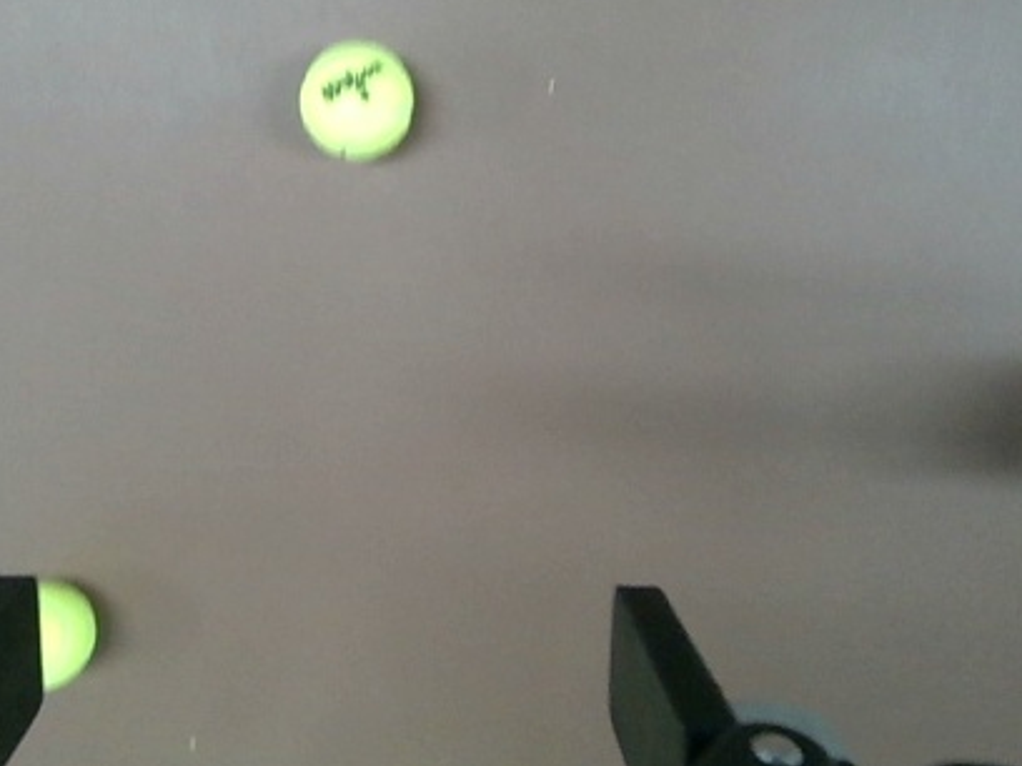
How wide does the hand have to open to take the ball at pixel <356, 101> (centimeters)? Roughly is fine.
7
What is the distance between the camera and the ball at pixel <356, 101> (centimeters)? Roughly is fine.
57
